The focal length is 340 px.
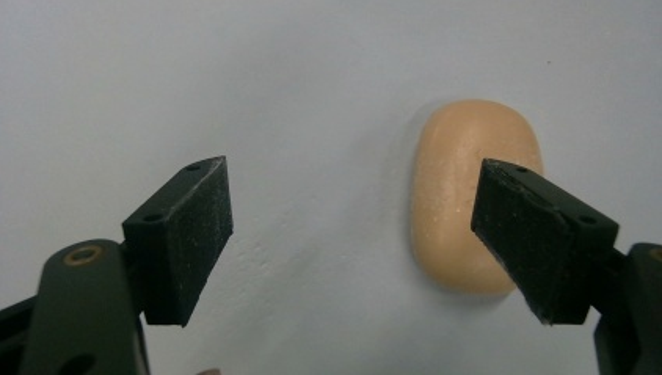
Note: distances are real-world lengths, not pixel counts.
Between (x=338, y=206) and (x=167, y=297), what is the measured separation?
4.35 inches

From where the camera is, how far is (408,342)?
15.8 cm

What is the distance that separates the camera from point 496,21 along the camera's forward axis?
0.199 meters

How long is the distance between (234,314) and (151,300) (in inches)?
3.89

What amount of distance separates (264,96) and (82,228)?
0.121 metres

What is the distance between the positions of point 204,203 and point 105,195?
132 millimetres

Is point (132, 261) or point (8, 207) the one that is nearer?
point (132, 261)

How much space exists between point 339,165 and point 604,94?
0.150 metres

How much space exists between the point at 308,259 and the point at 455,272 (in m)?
0.070

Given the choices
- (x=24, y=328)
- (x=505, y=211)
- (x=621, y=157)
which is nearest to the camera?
(x=24, y=328)

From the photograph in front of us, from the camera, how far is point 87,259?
0.069m

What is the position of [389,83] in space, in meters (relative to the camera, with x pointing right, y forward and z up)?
(0.033, 0.193, 0.059)

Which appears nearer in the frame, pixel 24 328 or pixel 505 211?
pixel 24 328

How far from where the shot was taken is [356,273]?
168 mm

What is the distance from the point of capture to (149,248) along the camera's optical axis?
0.071 metres

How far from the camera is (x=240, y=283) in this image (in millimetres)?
170

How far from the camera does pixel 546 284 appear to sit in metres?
0.076

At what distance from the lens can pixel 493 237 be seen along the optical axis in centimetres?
9.7

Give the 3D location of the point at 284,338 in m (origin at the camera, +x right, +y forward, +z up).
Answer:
(-0.022, 0.162, -0.072)

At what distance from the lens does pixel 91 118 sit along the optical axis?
197mm

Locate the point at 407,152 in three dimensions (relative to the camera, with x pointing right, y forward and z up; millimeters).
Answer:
(41, 182, 18)

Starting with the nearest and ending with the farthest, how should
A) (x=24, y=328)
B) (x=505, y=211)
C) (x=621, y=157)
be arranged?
1. (x=24, y=328)
2. (x=505, y=211)
3. (x=621, y=157)

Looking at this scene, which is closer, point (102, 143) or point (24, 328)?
point (24, 328)
